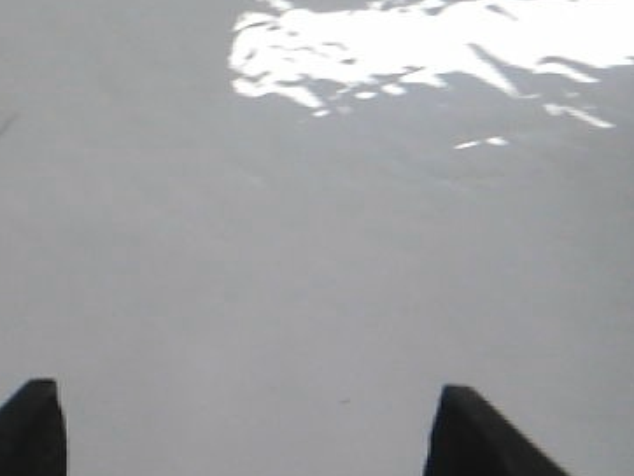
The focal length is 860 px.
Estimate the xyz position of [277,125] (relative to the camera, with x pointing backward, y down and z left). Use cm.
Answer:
(-24.7, -3.3, 1.1)

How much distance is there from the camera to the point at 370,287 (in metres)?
0.24

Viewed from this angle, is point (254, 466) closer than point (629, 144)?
Yes

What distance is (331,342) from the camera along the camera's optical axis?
0.24 meters

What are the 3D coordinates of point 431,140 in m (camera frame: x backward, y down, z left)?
(-0.253, -0.028, -0.033)

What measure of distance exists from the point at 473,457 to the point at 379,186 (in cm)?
15.4

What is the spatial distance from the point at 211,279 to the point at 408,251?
56mm

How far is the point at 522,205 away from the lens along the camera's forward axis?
253 millimetres

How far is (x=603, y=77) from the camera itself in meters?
0.26

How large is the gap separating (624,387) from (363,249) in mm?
80

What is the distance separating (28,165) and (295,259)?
79 millimetres

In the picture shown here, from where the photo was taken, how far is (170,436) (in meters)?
0.23

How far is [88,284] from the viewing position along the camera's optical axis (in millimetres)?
233

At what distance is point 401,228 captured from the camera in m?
0.25

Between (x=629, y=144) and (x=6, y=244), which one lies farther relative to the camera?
(x=629, y=144)

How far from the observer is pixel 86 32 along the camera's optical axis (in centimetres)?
24.4

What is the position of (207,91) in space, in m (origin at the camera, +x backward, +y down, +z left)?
(-0.246, -0.042, 0.032)

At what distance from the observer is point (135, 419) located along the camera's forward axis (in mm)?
229

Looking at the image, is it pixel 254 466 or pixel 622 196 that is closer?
pixel 254 466

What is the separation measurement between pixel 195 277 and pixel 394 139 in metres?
0.07

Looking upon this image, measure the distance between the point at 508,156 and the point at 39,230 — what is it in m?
0.14
